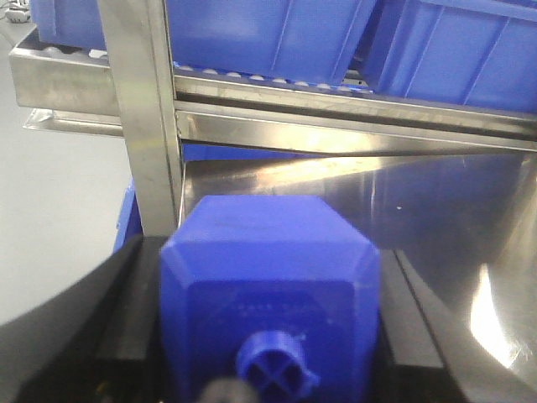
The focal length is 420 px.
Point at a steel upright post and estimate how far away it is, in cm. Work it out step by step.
Position in the image: (147, 126)
Edge pixels: (120, 119), (174, 112)
Span in the image = √((174 − 120)² + (119 − 112)²) = 54 px
Actual span ≈ 6.2 cm
Depth = focal length × actual span / span in the image = 420 × 6.2 / 54 = 48.2 cm
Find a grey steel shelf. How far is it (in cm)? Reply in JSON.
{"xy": [336, 126], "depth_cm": 56.7}
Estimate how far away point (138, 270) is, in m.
0.094
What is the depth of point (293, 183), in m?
0.534
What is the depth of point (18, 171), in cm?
152.1
